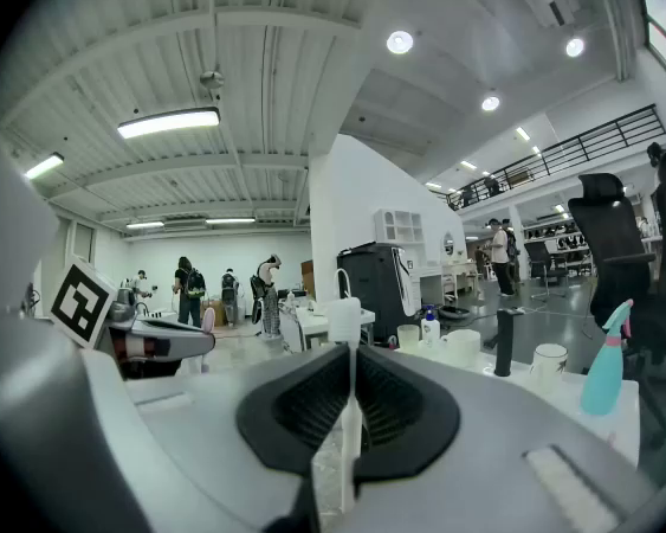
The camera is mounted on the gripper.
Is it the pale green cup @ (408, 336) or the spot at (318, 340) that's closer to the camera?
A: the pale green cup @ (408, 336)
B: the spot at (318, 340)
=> A
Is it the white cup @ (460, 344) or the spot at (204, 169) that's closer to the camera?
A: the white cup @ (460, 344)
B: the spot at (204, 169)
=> A
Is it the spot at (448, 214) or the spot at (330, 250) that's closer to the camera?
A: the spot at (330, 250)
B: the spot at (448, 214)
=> A
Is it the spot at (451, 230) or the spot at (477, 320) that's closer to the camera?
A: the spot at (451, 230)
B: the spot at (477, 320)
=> B
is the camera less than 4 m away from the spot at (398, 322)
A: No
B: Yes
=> B
